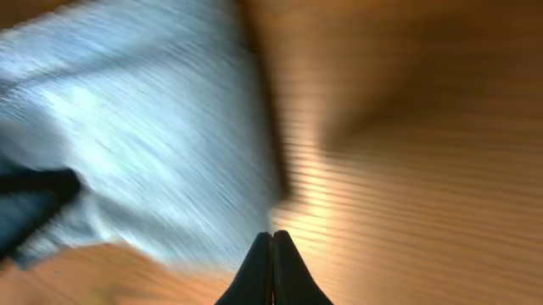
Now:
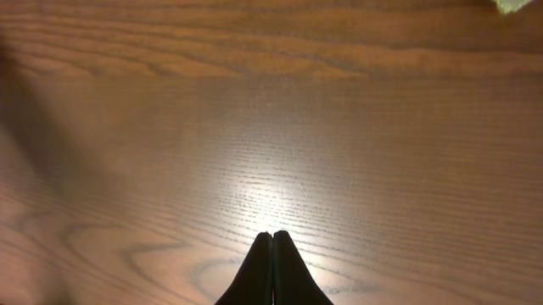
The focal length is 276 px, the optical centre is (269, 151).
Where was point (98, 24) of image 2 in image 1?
out of view
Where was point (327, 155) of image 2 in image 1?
[474, 211]
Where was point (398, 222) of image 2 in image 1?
out of view
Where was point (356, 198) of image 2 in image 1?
[523, 293]
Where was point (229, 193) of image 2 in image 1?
hidden
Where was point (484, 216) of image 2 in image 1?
out of view
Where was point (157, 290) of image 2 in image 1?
out of view
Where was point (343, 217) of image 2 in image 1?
out of view
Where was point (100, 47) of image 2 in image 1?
out of view
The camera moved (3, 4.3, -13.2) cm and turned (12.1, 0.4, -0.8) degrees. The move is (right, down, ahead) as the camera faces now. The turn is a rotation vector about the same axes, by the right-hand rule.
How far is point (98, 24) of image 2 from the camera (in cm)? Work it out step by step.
Same point in image 1: out of view, so can't triangulate
Depth by eye ≈ 28.2 cm
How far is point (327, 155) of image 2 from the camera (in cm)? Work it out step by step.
Same point in image 1: (474, 211)
Lens distortion: small
Corrected for the turn = (474, 211) rotated by (-12.1, -0.4, 0.8) degrees = (485, 279)
Disparity in x = 485 - 327 = 158 px
Pixels from centre = 485 - 269 = 216 px
Depth = (focal length * move right - pixels from centre * move ahead) / disparity = (276 * 3 - 216 * (-13.2)) / 158 = (828 - (-2851.2)) / 158 = 3679.2 / 158 = 23.3 cm
